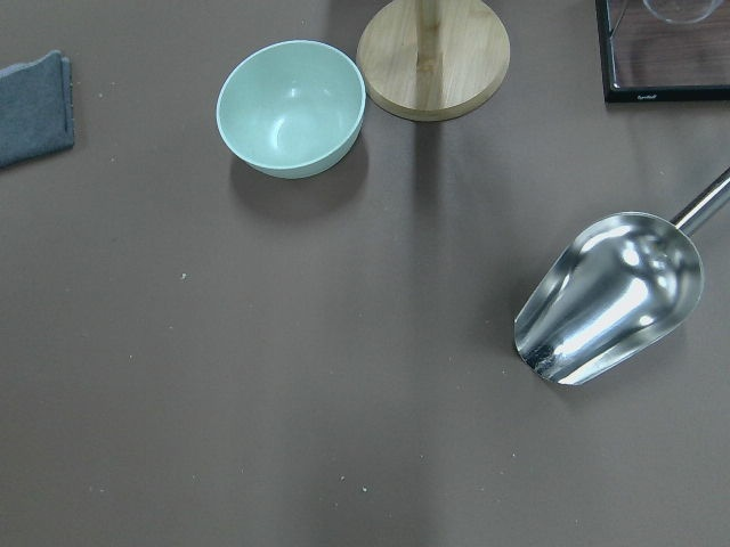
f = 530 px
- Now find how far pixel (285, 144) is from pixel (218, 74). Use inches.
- Approx. 4.9 inches.
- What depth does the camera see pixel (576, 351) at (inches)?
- Approx. 15.9 inches.
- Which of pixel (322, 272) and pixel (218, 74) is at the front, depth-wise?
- Pixel (322, 272).
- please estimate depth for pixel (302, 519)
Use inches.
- Approx. 16.1 inches.
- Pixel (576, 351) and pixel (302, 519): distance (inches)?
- Approx. 9.8 inches.
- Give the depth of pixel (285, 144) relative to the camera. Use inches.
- Approx. 20.0 inches.
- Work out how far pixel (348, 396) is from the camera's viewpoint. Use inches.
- Approx. 17.1 inches.
